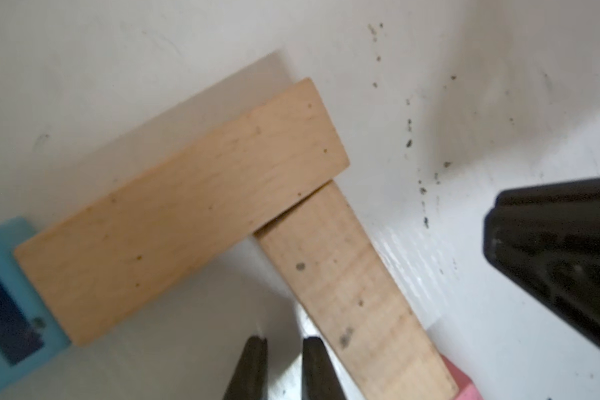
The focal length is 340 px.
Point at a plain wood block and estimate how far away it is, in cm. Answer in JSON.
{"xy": [106, 260], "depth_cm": 7.2}
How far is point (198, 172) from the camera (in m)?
0.077
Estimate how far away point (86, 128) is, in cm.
7.7
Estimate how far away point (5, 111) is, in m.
0.072
